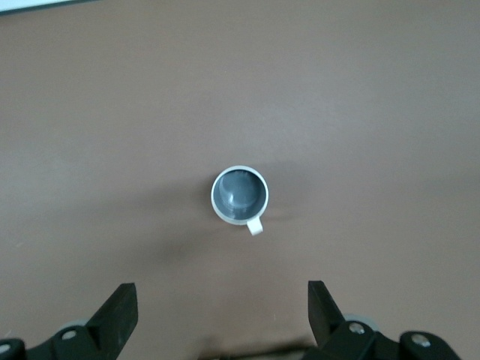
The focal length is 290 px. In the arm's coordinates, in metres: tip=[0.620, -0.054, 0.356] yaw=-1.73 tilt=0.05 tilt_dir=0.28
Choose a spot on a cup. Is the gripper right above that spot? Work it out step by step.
Cup: at (238, 189)
Going straight down, the gripper lands at: (238, 202)
Offset right in the picture ≈ 0.001 m
Offset up in the picture ≈ 0.023 m
Picture right, in the arm's axes = (cos(yaw), sin(yaw)) = (cos(-1.73), sin(-1.73)) = (-0.159, -0.987)
Picture up, in the arm's axes = (-sin(yaw), cos(yaw)) = (0.987, -0.159)
Move = offset right · picture right + offset up · picture up = 0.001 · (-0.159, -0.987) + 0.023 · (0.987, -0.159) = (0.023, -0.005) m
Goal = tip + move = (0.620, -0.054) + (0.023, -0.005) = (0.643, -0.059) m
Length of the move = √(0.023² + (-0.005)²) = 0.024 m
Lined up (within 0.02 m)? 0.024 ≥ 0.02, so no
